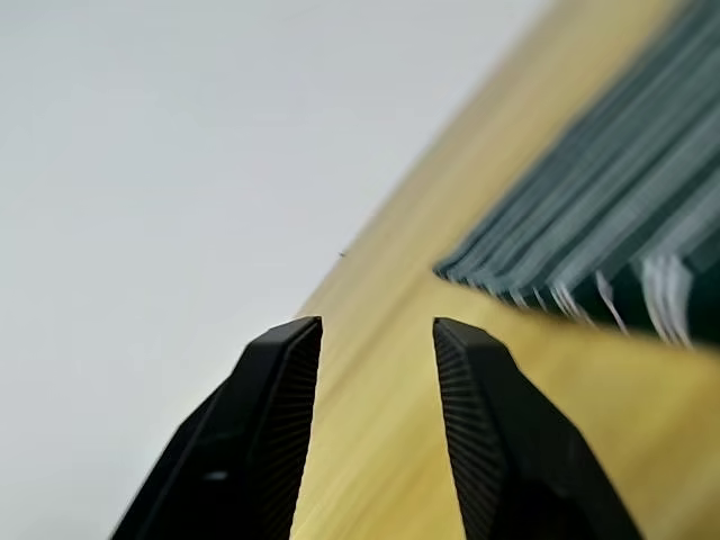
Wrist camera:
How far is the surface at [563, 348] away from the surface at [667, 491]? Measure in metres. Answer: Around 0.069 m.
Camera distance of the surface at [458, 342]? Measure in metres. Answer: It's roughly 0.076 m from the lens.
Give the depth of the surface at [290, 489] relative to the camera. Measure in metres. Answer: Maybe 0.071 m.
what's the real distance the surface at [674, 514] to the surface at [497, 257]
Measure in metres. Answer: My estimate is 0.182 m.
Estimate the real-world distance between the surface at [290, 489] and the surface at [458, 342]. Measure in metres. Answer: ~0.047 m
